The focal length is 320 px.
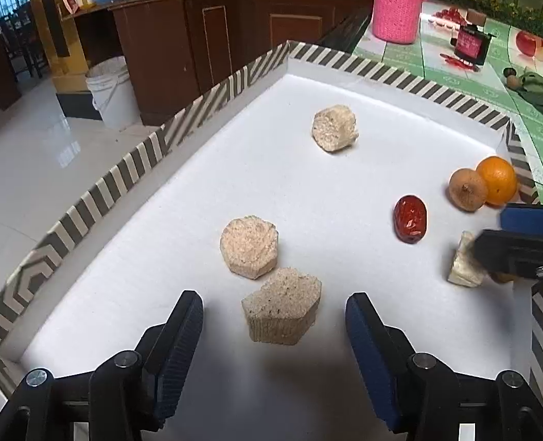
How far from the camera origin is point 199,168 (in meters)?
0.199

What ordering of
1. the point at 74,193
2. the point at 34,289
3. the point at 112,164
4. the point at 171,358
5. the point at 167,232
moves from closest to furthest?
the point at 171,358, the point at 34,289, the point at 167,232, the point at 74,193, the point at 112,164

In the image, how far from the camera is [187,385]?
11.8 cm

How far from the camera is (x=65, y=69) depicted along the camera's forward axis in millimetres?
1568

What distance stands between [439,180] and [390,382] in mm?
176

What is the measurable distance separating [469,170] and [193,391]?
0.654 feet

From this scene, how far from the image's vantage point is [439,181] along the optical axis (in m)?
0.202

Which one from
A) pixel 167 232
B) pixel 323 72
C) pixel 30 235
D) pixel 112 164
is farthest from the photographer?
pixel 112 164

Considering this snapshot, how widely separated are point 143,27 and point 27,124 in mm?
1575

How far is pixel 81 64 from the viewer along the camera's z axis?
152.2 cm

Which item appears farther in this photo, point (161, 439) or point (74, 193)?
point (74, 193)

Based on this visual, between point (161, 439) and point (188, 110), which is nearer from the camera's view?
point (161, 439)

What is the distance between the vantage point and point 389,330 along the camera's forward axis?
93mm

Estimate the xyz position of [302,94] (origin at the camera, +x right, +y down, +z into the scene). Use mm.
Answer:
(28, -113, 269)

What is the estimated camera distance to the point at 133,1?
1.072 meters

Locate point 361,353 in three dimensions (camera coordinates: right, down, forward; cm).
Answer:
(3.0, 4.5, 9.8)

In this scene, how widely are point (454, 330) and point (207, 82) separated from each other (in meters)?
1.530

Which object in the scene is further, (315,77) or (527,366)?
(315,77)

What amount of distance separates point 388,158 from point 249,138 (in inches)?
3.99

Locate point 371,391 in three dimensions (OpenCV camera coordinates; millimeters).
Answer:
(30, 51, 82)

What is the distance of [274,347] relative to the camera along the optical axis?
0.130m

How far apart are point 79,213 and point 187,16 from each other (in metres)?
1.351

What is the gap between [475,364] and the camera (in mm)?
120
